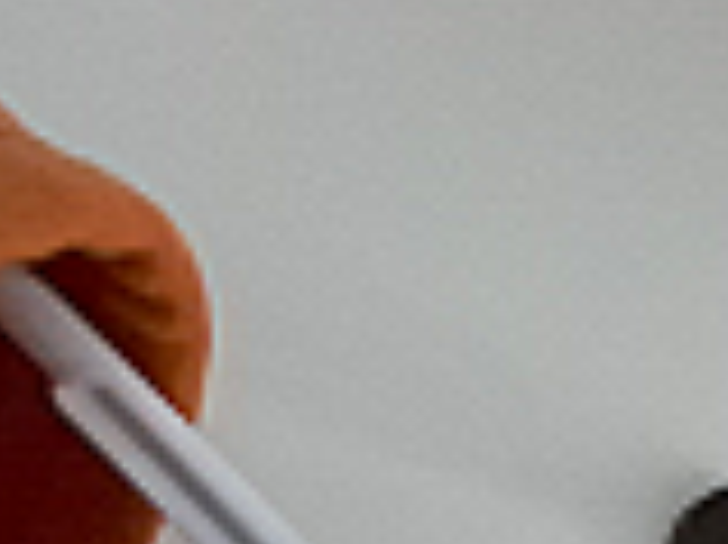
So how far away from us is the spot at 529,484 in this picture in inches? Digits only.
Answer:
8.1
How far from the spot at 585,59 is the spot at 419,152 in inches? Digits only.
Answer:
3.0
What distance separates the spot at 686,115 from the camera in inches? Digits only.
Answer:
11.0
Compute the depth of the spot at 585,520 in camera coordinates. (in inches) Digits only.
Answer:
8.0
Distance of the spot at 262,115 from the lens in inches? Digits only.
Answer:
9.7
